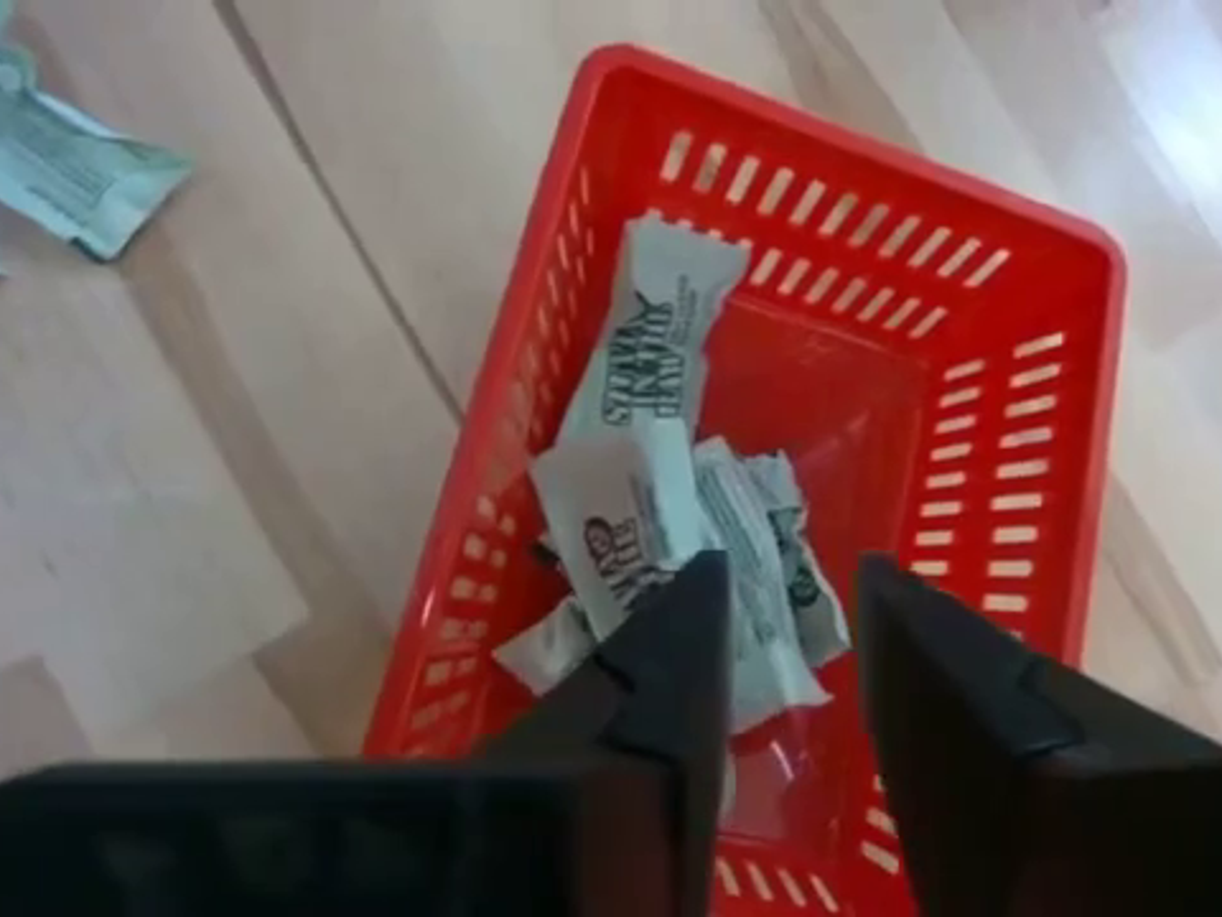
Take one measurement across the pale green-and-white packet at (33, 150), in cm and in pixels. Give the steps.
Actual size ≈ 2.3 cm
Edges: (0, 200), (65, 103)
Size in the image = √((65 − 0)² + (200 − 103)²) = 117 px
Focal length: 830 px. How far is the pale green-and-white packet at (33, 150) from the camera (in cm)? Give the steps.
Distance from the camera = focal length × actual size ÷ size in the image = 830 × 2.3 ÷ 117 = 16.3 cm
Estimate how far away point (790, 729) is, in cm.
18.2
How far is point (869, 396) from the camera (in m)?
0.20
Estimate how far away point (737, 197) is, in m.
0.17
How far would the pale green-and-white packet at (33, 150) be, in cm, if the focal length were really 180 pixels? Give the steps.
Distance from the camera = focal length × actual size ÷ size in the image = 180 × 2.3 ÷ 117 = 3.5 cm
